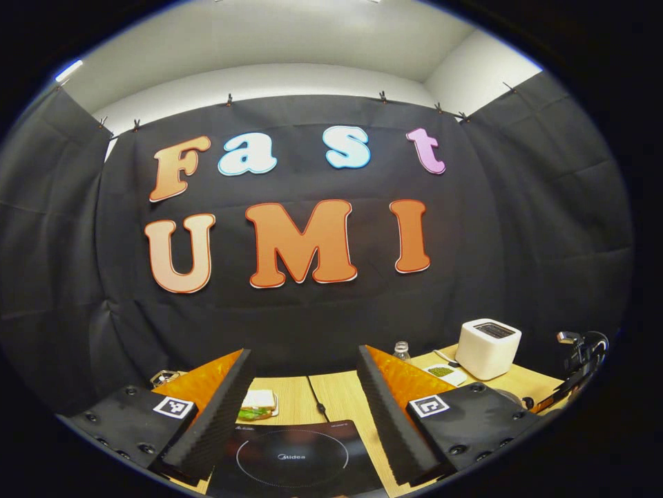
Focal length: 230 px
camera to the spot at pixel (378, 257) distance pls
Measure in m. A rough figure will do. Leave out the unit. 0.71
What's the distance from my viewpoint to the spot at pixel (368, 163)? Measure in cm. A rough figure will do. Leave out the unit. 74
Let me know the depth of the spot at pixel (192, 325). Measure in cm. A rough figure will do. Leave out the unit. 60
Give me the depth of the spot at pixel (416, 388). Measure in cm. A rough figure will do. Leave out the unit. 8
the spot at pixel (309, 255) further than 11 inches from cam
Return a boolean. True
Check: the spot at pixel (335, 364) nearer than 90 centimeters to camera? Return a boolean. True
